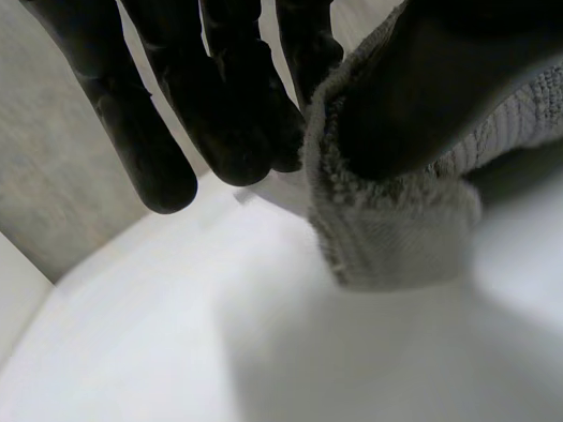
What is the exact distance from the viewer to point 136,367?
242mm

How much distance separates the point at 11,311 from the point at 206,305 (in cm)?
35.9

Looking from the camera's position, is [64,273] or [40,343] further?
[64,273]

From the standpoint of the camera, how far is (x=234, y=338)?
0.675 feet

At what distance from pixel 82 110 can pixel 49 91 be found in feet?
0.148

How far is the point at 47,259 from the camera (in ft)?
2.001

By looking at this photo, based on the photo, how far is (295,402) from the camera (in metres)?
0.149

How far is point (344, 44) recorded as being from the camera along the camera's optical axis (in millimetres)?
637

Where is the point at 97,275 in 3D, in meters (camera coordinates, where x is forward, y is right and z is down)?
(0.492, -0.215, 0.076)

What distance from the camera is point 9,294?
0.505 metres

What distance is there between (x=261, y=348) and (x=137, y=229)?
1.406ft

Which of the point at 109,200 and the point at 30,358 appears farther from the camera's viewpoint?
the point at 109,200

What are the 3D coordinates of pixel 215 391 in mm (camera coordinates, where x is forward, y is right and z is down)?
(181, -28, 77)

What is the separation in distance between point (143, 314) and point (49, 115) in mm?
394

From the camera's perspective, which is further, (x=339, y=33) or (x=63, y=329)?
(x=339, y=33)

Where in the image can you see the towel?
[395, 230]

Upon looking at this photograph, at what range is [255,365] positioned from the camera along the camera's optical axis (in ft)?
0.586

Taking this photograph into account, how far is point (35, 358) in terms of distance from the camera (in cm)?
37.2
